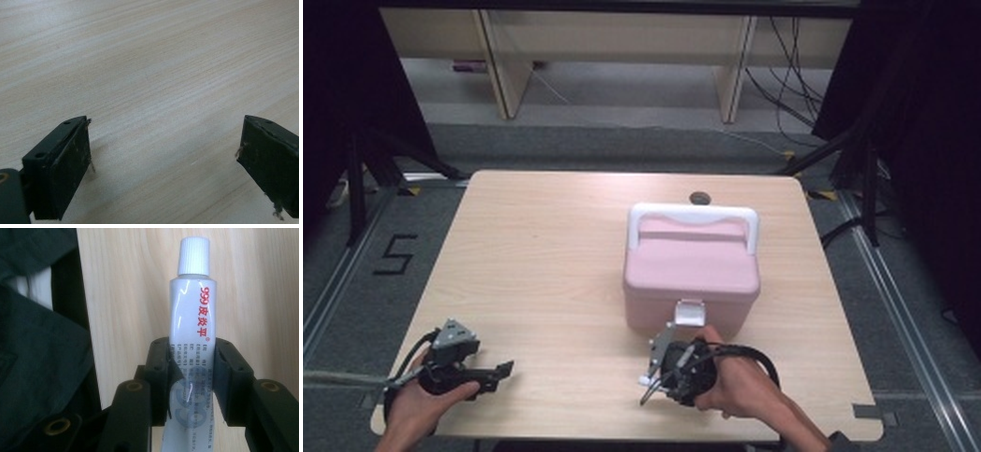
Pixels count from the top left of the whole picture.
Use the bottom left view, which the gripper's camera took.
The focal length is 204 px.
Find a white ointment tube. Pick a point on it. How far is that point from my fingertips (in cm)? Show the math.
Where the fingertips would meet: pixel (186, 351), depth ~ 11.2 cm
White ointment tube: pixel (192, 321), depth ~ 9.0 cm
Forward = object depth - fingertip depth = 9.0 - 11.2 = -2.2 cm
Right of the fingertips ~ 0.1 cm
Down from the fingertips ~ -1.5 cm
Straight-line distance = sqrt(forward**2 + right**2 + down**2) = sqrt((-2.2)**2 + 0.1**2 + (-1.5)**2) = 2.7 cm
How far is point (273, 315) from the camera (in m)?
0.153
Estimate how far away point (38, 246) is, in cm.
21.3
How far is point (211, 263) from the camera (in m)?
0.149
